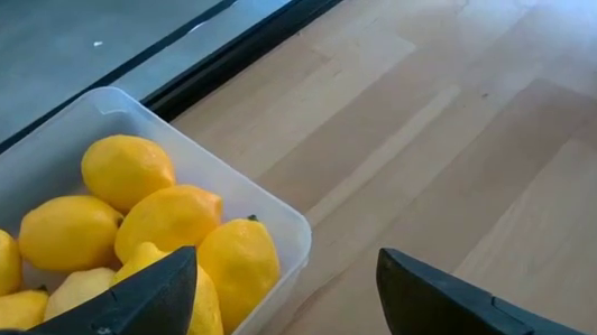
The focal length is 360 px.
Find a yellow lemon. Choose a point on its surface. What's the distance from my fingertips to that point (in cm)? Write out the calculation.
Where the fingertips would meet: at (285, 268), depth ≈ 11.0 cm
Yellow lemon: at (70, 228), depth ≈ 21.5 cm
Forward = object depth - fingertip depth = 21.5 - 11.0 = 10.5 cm
Right of the fingertips ≈ -11.8 cm
Down from the fingertips ≈ -0.6 cm
Straight-line distance = √(forward² + right² + down²) = √(10.5² + (-11.8)² + (-0.6)²) = 15.8 cm
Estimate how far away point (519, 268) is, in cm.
22.2
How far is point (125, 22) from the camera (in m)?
1.91
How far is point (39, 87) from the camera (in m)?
1.71
